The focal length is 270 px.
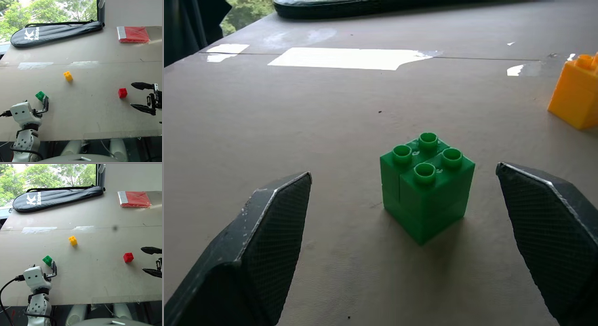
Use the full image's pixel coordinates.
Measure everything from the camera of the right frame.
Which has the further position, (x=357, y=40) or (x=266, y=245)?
(x=357, y=40)

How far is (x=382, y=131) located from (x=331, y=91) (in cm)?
9.4

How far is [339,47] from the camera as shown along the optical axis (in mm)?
372

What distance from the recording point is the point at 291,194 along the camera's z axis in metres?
0.08

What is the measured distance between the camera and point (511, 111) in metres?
0.21

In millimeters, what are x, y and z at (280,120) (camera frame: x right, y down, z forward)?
(-87, -39, 231)

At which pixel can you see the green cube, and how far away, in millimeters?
(426, 186), 113 millimeters

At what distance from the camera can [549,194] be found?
7.1 centimetres

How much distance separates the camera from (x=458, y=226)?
5.34 inches

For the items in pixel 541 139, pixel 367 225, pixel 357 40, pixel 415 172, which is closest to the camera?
pixel 415 172

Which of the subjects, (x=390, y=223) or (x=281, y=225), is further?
(x=390, y=223)

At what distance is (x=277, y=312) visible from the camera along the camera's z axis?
0.226 ft

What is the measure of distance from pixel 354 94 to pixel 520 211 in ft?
0.66

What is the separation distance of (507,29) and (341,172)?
0.35m

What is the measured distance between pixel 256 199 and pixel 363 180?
0.09 metres

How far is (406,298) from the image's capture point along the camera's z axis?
0.358 feet

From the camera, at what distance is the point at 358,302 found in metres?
0.11

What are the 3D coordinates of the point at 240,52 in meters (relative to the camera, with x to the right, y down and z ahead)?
(-0.205, -0.164, 0.386)
